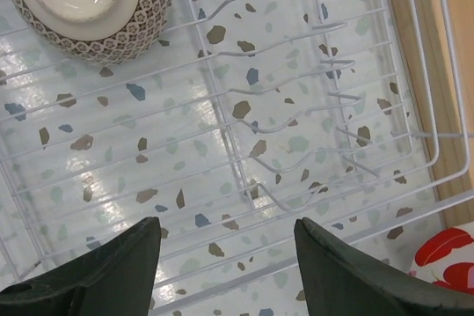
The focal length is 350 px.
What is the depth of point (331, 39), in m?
0.332
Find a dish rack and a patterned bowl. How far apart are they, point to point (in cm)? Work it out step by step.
Dish rack: at (266, 114), depth ≈ 33.3 cm
Patterned bowl: at (102, 13), depth ≈ 21.4 cm
Difference across the image ≈ 12.2 cm
Depth difference = 33.3 - 21.4 = 11.9 cm
Distance = sqrt(difference across the image^2 + depth difference^2) = sqrt(12.2^2 + 11.9^2) = 17.0 cm
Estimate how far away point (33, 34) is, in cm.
28.8
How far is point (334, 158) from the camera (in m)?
0.351
